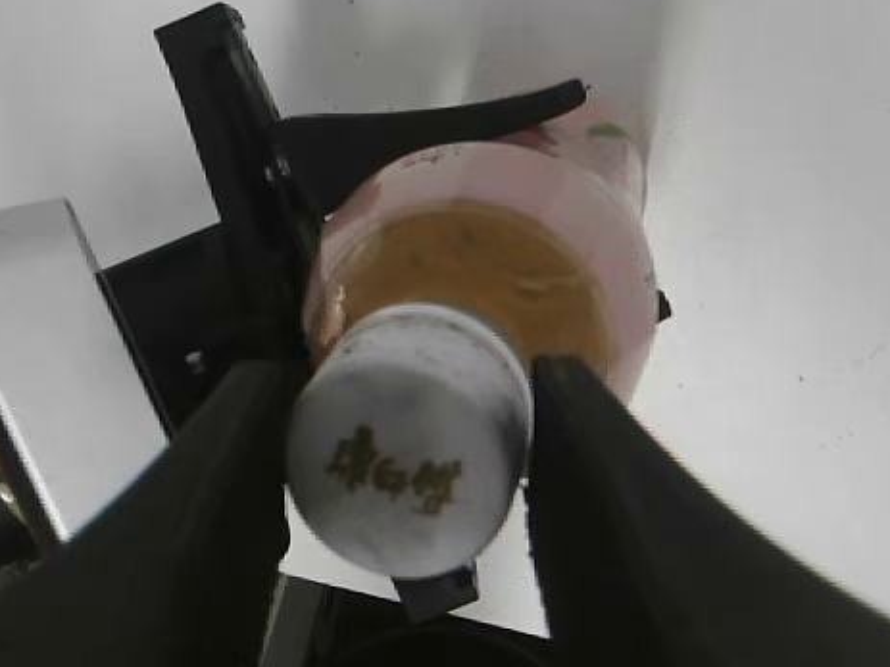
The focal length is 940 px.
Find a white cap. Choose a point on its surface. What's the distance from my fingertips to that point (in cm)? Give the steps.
Where the fingertips would meet: at (410, 430), depth ~ 12.1 cm
White cap: at (408, 439), depth ~ 10.6 cm
Forward = object depth - fingertip depth = 10.6 - 12.1 = -1.5 cm
Right of the fingertips ~ 0.0 cm
Down from the fingertips ~ -0.2 cm
Straight-line distance = sqrt(forward**2 + right**2 + down**2) = sqrt((-1.5)**2 + 0.0**2 + (-0.2)**2) = 1.5 cm
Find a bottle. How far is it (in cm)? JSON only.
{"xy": [477, 258], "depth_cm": 14.6}
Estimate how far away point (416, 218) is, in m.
0.15
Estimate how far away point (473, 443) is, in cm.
10.6
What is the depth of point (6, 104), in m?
0.37
